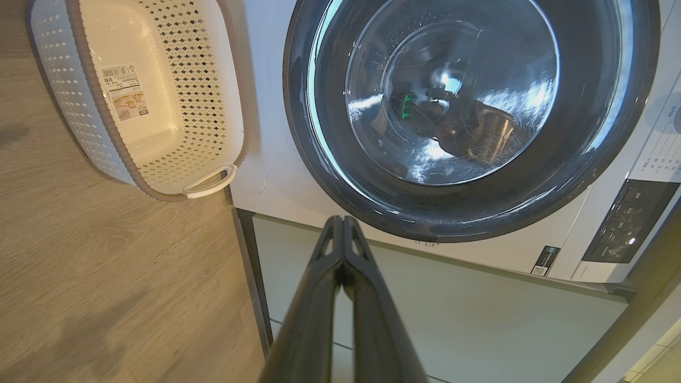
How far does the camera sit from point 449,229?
0.440 meters

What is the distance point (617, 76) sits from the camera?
0.302m

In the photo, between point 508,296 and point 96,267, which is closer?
point 96,267

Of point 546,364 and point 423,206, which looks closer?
point 423,206

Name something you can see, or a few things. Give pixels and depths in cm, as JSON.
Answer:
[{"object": "door", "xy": [601, 133], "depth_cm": 33.1}]

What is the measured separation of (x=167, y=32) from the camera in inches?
17.14

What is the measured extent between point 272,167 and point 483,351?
0.637m

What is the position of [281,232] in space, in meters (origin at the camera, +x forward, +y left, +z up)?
(0.652, 0.146, -0.119)

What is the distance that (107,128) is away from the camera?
302 millimetres

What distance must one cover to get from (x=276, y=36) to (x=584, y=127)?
487mm

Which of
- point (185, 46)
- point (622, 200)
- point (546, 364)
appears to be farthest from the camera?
point (546, 364)

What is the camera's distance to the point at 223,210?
0.681 m

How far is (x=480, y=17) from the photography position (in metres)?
0.363

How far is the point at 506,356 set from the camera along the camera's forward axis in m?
0.568

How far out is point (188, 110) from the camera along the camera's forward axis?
50.1 centimetres

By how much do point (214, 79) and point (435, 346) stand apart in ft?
2.532

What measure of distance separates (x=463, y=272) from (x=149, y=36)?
28.37 inches

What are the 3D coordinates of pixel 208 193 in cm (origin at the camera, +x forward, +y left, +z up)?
(40.5, 20.4, -1.3)
